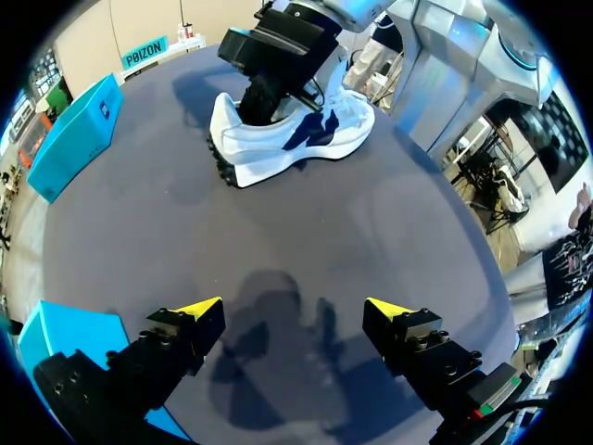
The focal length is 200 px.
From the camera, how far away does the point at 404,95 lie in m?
0.555

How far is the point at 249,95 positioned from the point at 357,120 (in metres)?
0.169

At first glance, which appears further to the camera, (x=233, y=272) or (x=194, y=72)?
(x=194, y=72)

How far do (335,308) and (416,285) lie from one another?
0.126 meters

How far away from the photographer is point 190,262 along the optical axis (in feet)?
0.708

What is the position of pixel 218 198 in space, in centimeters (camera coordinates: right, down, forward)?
(-10.5, -3.9, 25.4)

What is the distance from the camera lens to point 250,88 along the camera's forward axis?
0.185m

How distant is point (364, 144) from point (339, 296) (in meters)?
0.270

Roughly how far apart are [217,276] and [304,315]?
0.111m

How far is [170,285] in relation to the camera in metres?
0.201

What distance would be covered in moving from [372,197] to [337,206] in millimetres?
63

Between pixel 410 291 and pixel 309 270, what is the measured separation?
0.147 metres

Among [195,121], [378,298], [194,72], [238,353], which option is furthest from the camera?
[194,72]

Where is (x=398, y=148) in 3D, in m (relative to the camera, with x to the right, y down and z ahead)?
(0.211, -0.159, 0.336)

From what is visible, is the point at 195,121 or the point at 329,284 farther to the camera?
the point at 195,121

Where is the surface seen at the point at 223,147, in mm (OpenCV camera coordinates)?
(-84, -94, 208)

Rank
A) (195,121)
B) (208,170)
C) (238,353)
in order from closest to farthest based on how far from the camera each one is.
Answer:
(238,353)
(208,170)
(195,121)

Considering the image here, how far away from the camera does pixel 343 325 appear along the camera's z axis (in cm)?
20.4

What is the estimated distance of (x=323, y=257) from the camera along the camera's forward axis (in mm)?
235

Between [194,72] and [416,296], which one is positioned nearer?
[416,296]

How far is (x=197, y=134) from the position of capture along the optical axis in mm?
303

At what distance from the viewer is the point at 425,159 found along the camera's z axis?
33.7 centimetres

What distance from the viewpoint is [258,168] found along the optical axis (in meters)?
0.250
